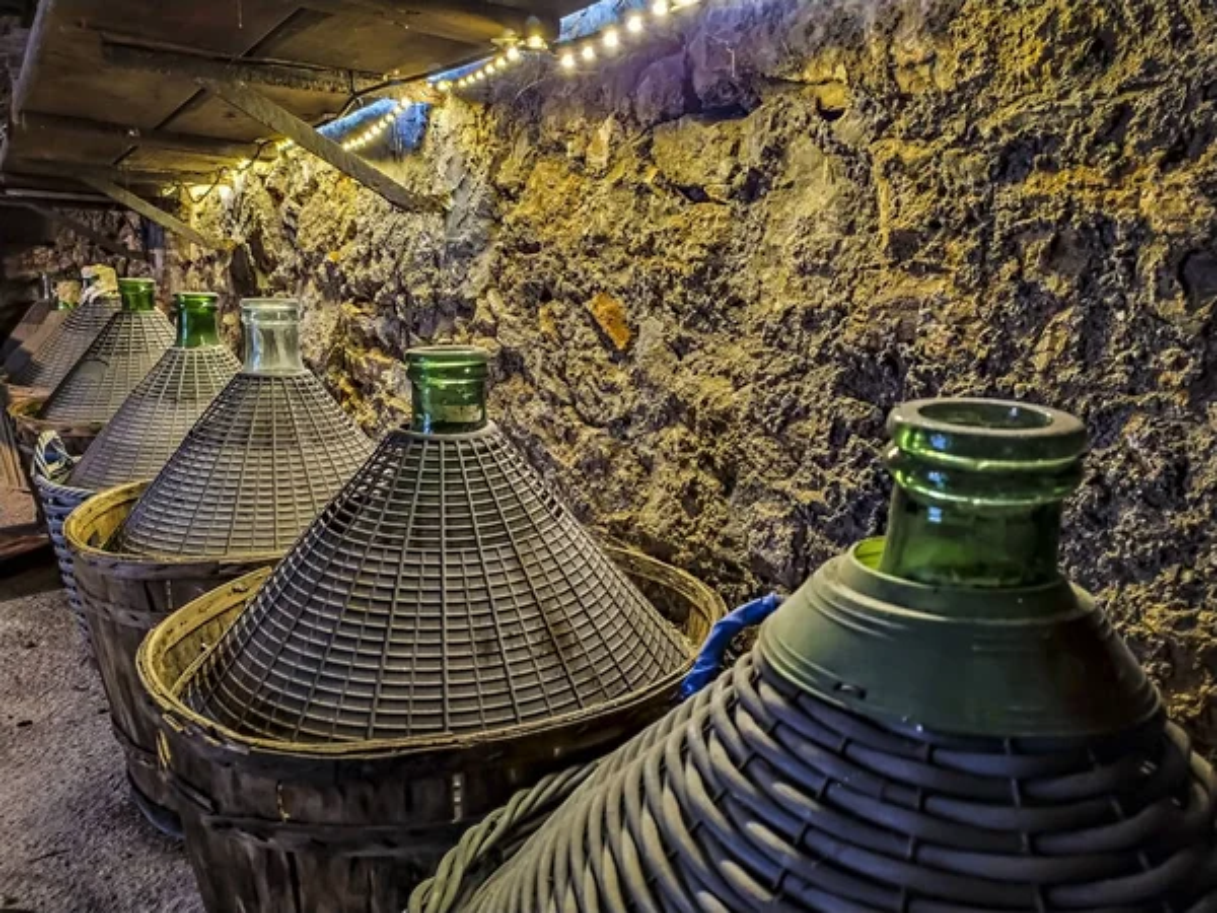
Input: Not the pixel distance, the real one: how far is the green glass bottle at pixel [964, 591] from the wicker basket at pixel [132, 617]? Report lengths in cm. Leave out the unit.
Output: 106.7
Input: How far does the camera sit from the wicker basket at pixel [132, 617]? Report lengths in cm. Leave out the unit.
Output: 147.8
Input: How far does the green glass bottle at pixel [964, 591] lie from the point of view of this shot? Report lengths in cm. Leave out the unit.
Output: 69.0
